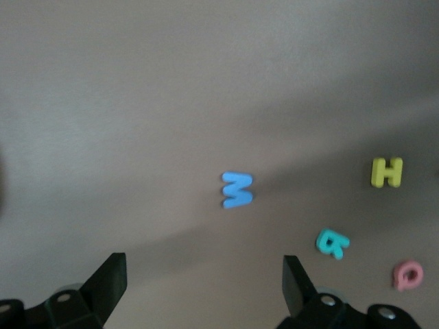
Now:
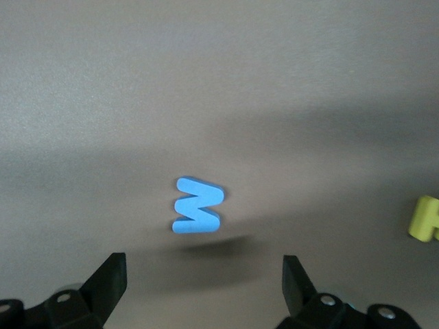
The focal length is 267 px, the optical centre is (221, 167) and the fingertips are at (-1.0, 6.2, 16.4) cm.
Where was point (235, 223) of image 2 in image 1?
[262, 194]
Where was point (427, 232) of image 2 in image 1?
[381, 179]
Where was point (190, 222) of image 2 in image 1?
[233, 200]
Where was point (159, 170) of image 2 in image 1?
[210, 169]
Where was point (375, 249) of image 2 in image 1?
[351, 198]
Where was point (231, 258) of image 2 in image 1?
[261, 219]
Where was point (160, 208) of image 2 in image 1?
[213, 194]
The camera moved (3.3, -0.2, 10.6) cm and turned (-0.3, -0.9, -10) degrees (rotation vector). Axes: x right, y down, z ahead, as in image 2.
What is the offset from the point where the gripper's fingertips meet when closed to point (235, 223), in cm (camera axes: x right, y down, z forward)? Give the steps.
Match in image 1: (262, 194)
Lens distortion: small
Corrected for the turn = (262, 194) rotated by (0.3, 0.9, 10) degrees = (261, 200)
Disparity in x = 261 − 235 = 26 px
Pixels from centre = 261 − 221 = 40 px
Depth = (focal length × move right − pixels from centre × move ahead) / disparity = (267 × 3.3 − 40 × 10.6) / 26 = (881.1 − 424) / 26 = 457.1 / 26 = 17.6 cm
Right of the camera = (x − centre x) × depth / focal length = (235 − 221) × 17.6 / 267 = 0.9 cm
Down from the camera = (y − centre y) × depth / focal length = (223 − 167) × 17.6 / 267 = 3.7 cm
From the fingertips = (right, down, depth) − fingertips = (0.9, 3.7, 17.6) − (-1.0, 6.2, 16.4) = (1.9, -2.5, 1.2) cm
Between the fingers? no
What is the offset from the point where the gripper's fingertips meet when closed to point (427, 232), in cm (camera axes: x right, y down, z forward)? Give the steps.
Match in image 1: (381, 179)
Lens distortion: small
Corrected for the turn = (381, 179) rotated by (0.3, 0.9, 10) degrees = (382, 206)
Disparity in x = 382 − 427 = -45 px
Pixels from centre = 382 − 221 = 161 px
Depth = (focal length × move right − pixels from centre × move ahead) / disparity = (267 × 3.3 − 161 × 10.6) / (-45) = (881.1 − 1706.6) / (-45) = -825.5 / (-45) = 18.3 cm
Right of the camera ≈ 14.3 cm
Down from the camera ≈ 4.6 cm
From the fingertips = (right, down, depth) − fingertips = (14.3, 4.6, 18.3) − (-1.0, 6.2, 16.4) = (15.3, -1.6, 1.9) cm
Between the fingers? no
